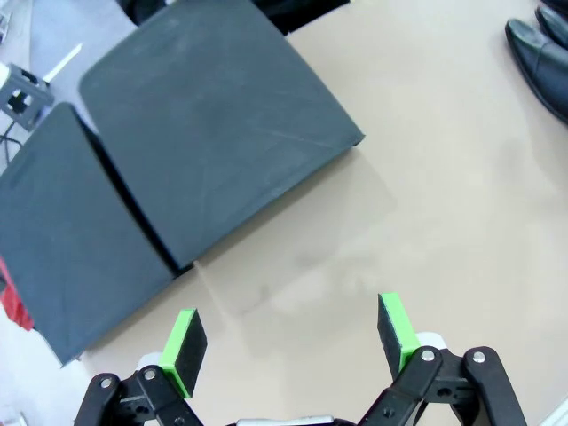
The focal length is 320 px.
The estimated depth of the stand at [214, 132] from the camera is 29.2 centimeters.
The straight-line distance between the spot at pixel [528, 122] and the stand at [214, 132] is 37.7 centimeters.
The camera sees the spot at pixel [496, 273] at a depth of 29.4 centimeters.
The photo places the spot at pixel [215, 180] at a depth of 29.3 centimeters.
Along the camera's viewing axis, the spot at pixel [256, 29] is 28.6 centimeters out.
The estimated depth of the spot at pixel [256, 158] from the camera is 29.1 centimeters.
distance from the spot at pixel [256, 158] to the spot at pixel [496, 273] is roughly 28.1 centimeters
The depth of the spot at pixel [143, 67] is 29.2 centimeters.
